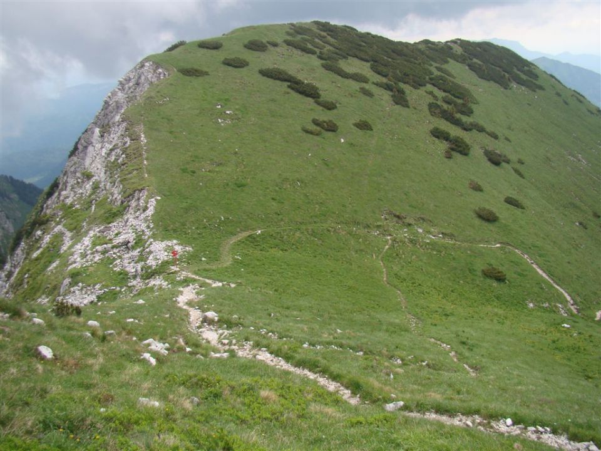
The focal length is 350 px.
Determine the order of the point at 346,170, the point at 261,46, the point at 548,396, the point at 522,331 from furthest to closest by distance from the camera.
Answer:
the point at 261,46, the point at 346,170, the point at 522,331, the point at 548,396

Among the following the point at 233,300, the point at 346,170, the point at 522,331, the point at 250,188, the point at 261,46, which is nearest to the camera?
the point at 233,300

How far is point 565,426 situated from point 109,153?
4940cm

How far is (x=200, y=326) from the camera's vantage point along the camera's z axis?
65.5ft

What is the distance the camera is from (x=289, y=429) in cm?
1024

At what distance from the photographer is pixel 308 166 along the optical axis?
46.0m

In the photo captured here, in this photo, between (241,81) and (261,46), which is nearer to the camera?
(241,81)

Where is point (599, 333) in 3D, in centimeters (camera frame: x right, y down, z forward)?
(2731, 987, 3172)

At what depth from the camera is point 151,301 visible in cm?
2186

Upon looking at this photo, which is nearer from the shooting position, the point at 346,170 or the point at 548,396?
the point at 548,396

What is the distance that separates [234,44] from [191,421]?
7676 cm

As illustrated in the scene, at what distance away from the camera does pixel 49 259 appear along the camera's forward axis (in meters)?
33.5

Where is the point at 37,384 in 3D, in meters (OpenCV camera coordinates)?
(-6.49, 3.91, 8.56)

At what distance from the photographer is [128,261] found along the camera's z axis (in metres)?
29.3

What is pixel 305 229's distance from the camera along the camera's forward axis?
37094mm

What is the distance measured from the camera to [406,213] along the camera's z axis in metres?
44.2

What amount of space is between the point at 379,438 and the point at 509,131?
3409 inches

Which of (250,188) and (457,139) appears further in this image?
(457,139)

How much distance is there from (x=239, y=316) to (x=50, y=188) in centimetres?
4373

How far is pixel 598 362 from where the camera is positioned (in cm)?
2530

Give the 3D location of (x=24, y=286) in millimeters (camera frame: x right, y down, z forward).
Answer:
(-25663, 5680, 32312)

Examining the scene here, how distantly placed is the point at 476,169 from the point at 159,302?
2192 inches

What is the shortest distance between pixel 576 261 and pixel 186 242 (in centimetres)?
4959
